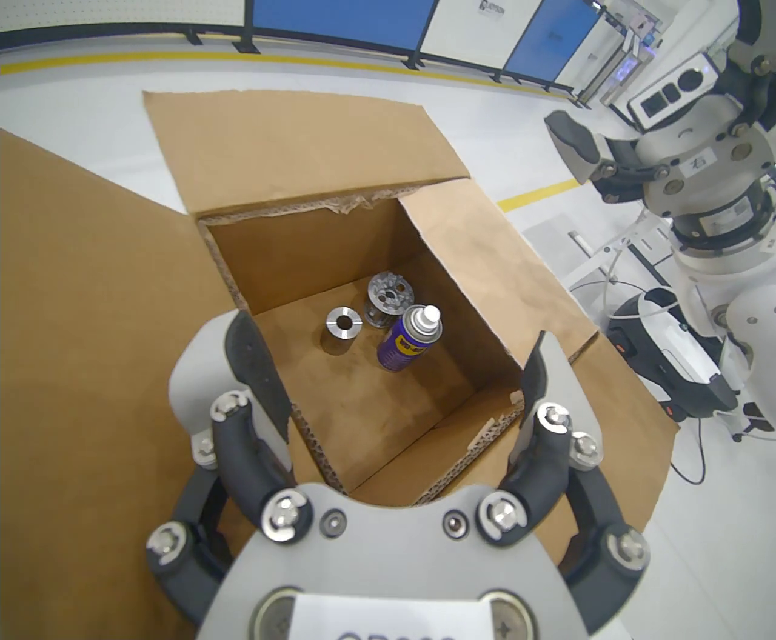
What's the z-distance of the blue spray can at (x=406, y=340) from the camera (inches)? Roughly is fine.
It's about 12 inches away.

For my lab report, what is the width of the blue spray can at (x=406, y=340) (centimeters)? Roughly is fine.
Somewhere near 4 centimeters.

